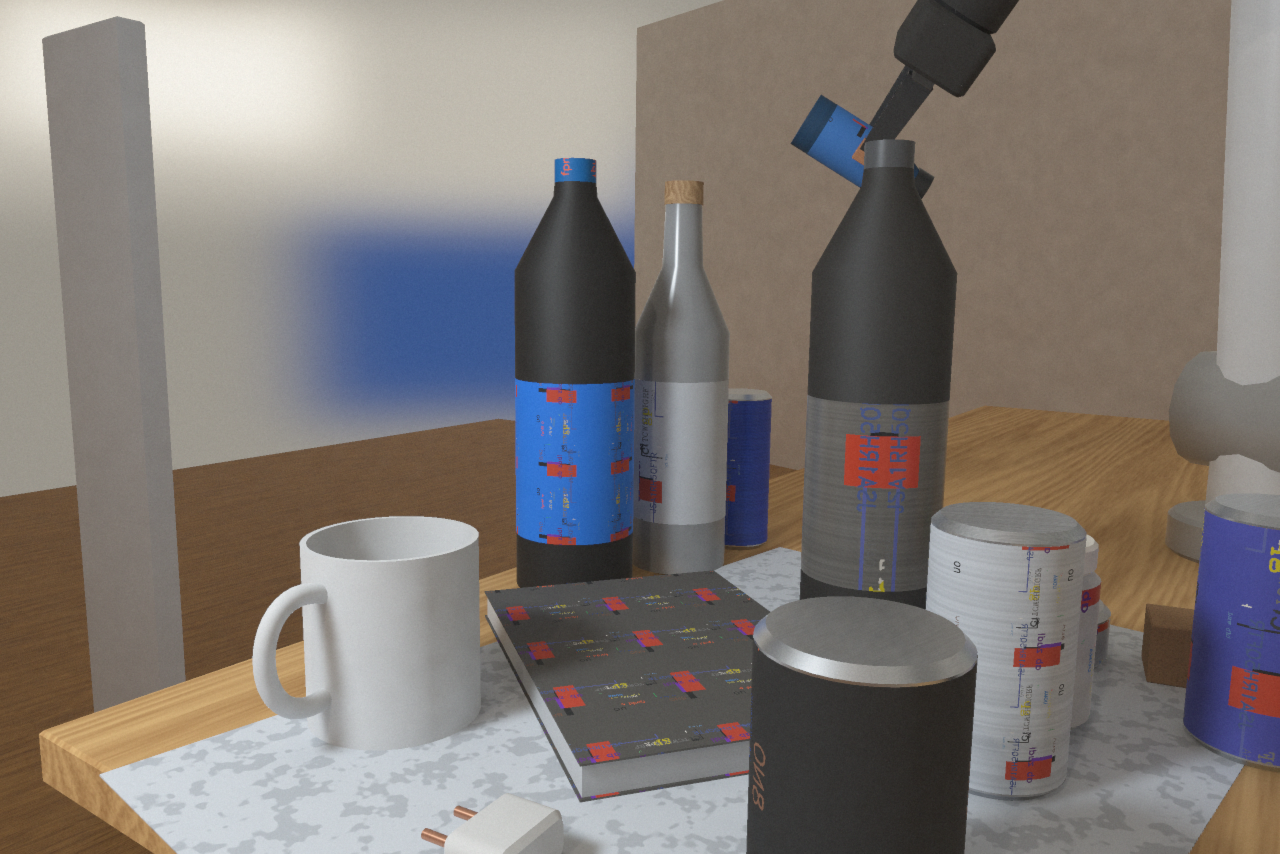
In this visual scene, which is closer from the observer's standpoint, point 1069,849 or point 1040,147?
point 1069,849

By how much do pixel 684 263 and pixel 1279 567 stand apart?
0.43 m

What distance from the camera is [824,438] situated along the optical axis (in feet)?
1.95

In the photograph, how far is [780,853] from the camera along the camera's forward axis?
31.4 centimetres

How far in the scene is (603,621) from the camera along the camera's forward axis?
59.2cm

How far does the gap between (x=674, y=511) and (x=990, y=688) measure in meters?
0.35

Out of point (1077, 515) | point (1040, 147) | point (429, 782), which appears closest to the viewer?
point (429, 782)

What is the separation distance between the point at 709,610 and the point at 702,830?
222 millimetres

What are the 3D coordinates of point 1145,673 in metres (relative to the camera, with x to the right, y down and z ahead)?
(0.296, 0.144, 0.562)

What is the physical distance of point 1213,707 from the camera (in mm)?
466

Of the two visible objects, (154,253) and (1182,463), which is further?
(154,253)

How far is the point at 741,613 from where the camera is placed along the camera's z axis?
610 millimetres

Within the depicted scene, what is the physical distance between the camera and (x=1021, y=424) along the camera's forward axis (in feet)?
5.20

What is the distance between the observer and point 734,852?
384mm

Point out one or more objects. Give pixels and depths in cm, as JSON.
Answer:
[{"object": "plug", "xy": [503, 829], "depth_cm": 36.1}, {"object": "bottle", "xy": [574, 391], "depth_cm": 66.7}]

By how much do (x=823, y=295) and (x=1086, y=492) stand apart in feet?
2.08

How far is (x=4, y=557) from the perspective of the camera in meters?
3.36

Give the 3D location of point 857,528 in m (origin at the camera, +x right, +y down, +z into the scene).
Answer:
(0.132, 0.062, 0.584)
